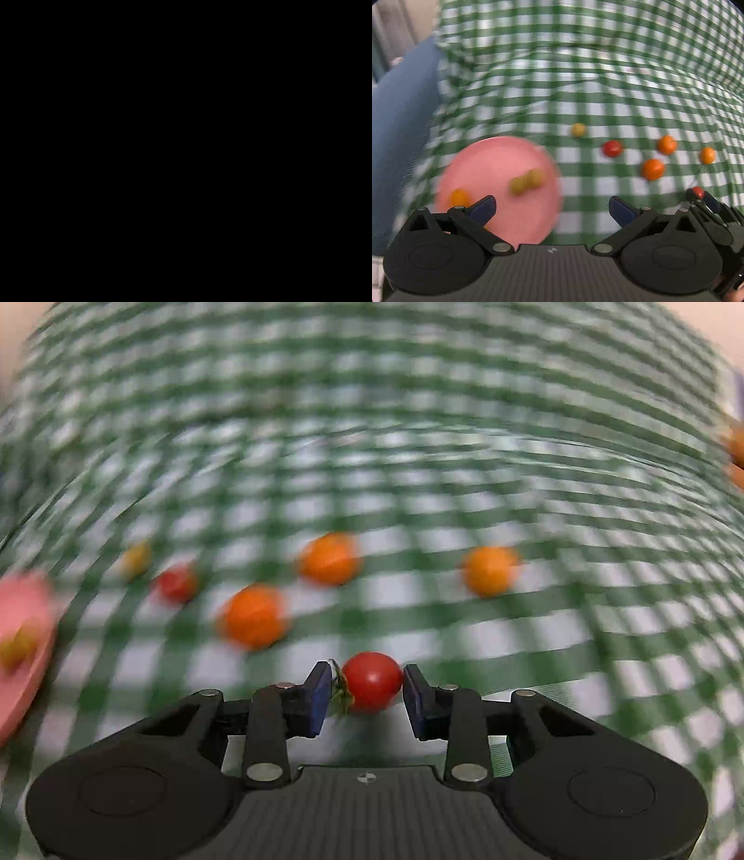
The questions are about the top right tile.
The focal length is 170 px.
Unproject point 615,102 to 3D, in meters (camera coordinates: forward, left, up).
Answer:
(0.363, -0.141, 0.121)

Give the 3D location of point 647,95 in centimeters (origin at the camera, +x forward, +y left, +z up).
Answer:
(37.7, -24.0, 15.3)

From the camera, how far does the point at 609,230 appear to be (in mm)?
231

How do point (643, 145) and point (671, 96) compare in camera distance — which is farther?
point (671, 96)

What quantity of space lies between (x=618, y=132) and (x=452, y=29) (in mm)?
527

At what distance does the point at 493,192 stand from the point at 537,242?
108 millimetres

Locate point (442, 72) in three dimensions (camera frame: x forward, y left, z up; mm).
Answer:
(302, 254, 190)

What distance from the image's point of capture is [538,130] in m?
0.331

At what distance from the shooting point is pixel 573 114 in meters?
0.354

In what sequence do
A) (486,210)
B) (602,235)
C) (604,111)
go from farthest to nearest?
(604,111) → (602,235) → (486,210)

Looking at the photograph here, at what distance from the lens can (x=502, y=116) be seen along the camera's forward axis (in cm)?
34.8

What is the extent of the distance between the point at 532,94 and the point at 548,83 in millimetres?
51

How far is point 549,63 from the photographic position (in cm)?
43.5

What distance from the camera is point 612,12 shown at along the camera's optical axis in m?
0.352

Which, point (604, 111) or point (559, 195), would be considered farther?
point (604, 111)

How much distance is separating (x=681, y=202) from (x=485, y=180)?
0.350 metres

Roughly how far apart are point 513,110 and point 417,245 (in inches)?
13.29

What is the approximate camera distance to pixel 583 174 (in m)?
0.284

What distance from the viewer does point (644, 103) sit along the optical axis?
0.364 meters

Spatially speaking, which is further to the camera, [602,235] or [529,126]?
[529,126]

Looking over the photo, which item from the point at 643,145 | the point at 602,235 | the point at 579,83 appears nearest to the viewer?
the point at 602,235

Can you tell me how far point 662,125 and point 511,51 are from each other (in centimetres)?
45.2

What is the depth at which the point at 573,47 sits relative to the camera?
0.443 meters
